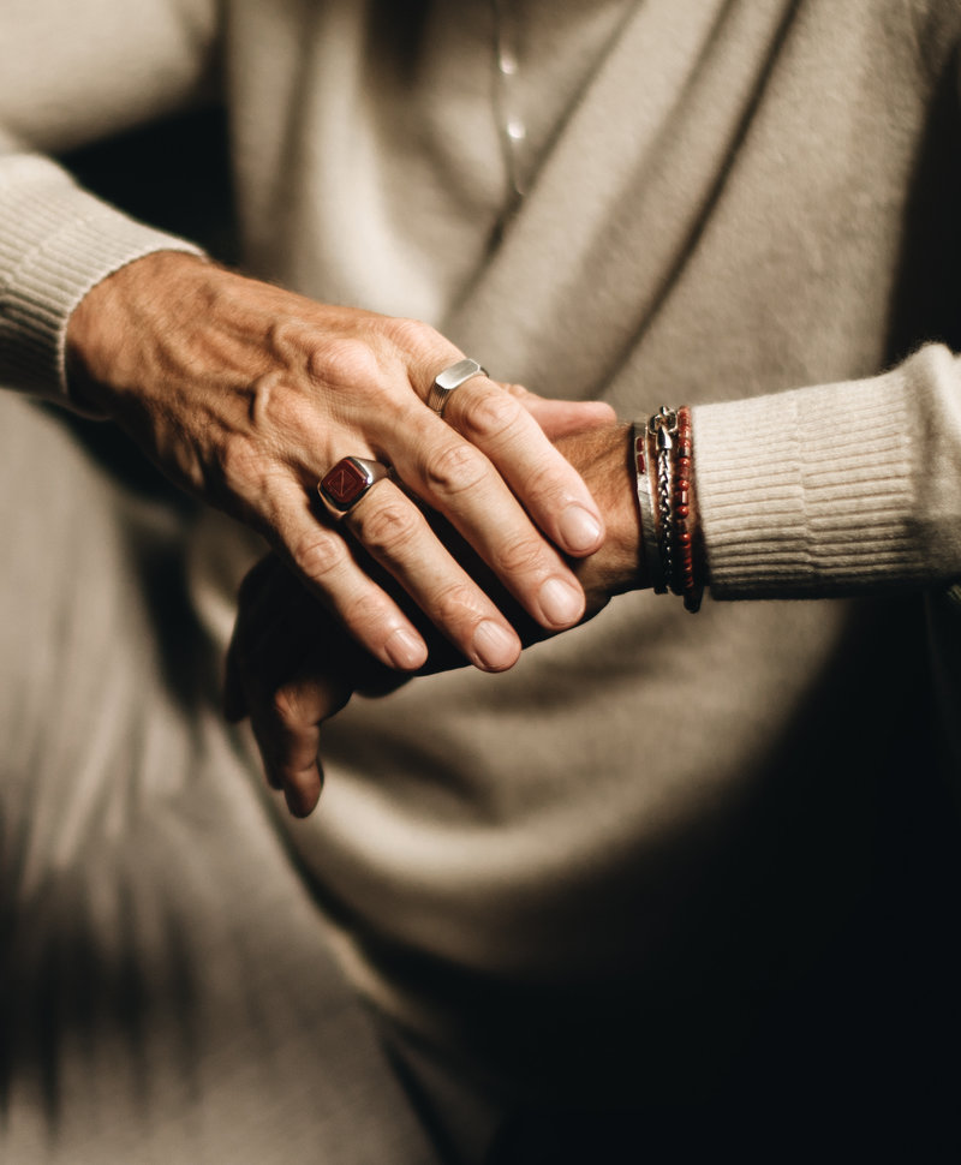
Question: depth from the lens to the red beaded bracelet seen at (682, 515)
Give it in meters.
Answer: 0.383m

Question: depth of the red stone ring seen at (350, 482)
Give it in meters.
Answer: 0.391m

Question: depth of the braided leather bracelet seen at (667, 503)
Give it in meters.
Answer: 0.385m

